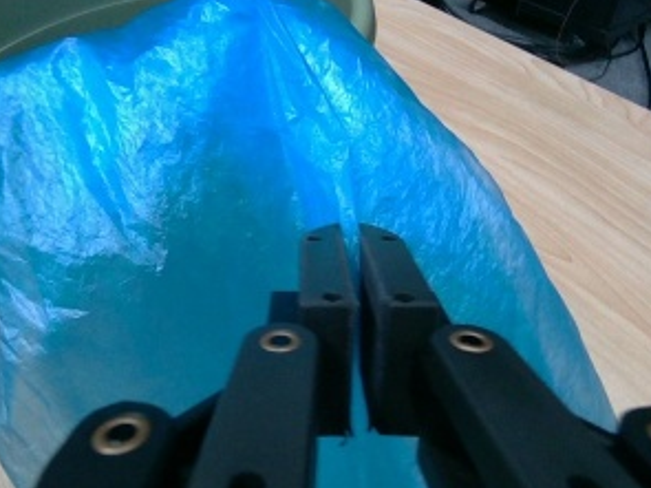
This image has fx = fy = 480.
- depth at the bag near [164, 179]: 11.2 cm
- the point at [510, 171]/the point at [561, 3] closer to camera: the point at [510, 171]
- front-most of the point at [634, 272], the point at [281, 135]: the point at [281, 135]
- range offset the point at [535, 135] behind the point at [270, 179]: 30.3 cm
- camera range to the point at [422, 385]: 7.2 cm
